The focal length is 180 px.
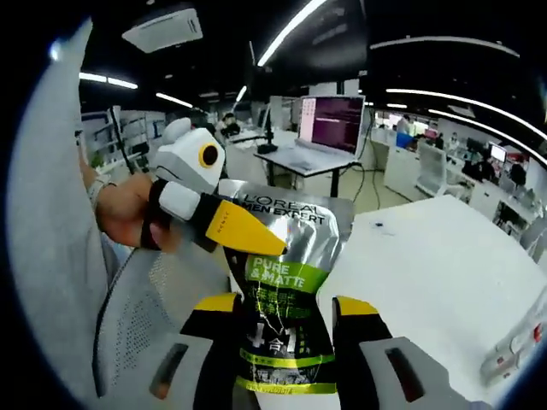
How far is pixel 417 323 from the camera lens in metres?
0.207

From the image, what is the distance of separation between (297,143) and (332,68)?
39.4 cm

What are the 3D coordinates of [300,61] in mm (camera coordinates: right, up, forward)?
(65, 654, 569)

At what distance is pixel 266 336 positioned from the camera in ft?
0.296

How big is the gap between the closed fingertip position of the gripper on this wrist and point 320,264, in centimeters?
2.9

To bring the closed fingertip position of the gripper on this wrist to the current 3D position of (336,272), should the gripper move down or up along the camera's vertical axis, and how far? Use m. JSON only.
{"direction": "down", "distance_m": 0.058}

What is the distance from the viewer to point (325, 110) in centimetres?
62.7

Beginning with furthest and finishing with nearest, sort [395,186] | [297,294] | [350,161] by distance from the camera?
[395,186]
[350,161]
[297,294]

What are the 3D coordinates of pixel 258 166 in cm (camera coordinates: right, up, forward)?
(-24.9, 44.5, 164.8)

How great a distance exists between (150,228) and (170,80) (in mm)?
5002

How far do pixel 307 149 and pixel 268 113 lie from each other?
65.5 centimetres

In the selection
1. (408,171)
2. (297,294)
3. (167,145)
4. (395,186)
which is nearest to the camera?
(297,294)

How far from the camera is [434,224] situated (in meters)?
0.470

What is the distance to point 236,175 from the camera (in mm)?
1652

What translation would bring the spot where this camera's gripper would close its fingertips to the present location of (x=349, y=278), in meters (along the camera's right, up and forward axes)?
(0.113, -0.069, 0.189)

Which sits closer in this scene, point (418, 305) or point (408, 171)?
point (418, 305)

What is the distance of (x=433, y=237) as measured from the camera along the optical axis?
409mm

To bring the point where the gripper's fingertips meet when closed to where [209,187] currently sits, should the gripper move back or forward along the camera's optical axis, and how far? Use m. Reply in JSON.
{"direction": "forward", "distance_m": 0.051}

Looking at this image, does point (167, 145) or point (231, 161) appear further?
point (231, 161)

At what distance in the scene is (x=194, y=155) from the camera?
5.99 inches

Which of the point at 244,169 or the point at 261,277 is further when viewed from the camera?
the point at 244,169

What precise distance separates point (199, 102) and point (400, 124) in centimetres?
529.8

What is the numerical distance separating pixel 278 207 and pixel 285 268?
0.139 feet

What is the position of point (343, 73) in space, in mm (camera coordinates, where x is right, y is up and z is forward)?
(172, 419, 398)

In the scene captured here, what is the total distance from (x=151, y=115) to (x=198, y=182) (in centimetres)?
560.3

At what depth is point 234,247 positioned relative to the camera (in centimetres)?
10.4

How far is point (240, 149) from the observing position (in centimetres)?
153.1
